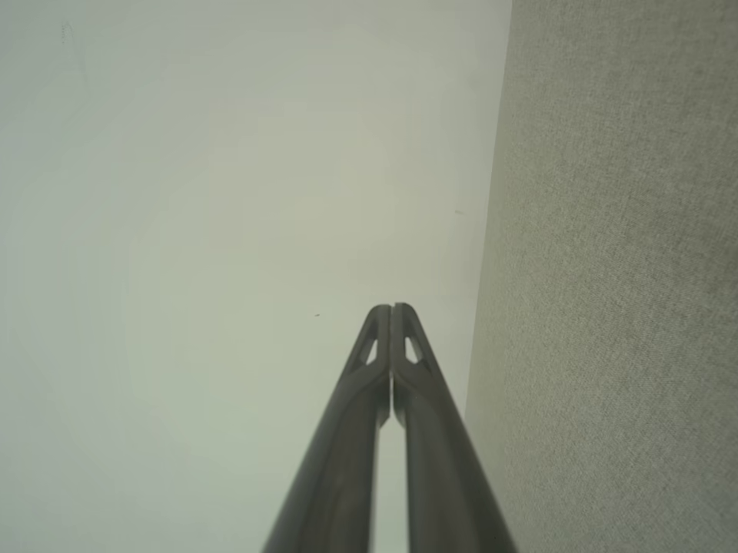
1. Tell me the distance from the viewpoint to point (43, 253).
19.9 inches
2. Compared with point (590, 237), is point (728, 177) closer to the camera? Yes or no?
Yes
3. Which is nearer to us in this shot, point (529, 413) or point (377, 87)?
Point (529, 413)
4. Looking at this photo, what's the depth of point (84, 195)?
19.0 inches
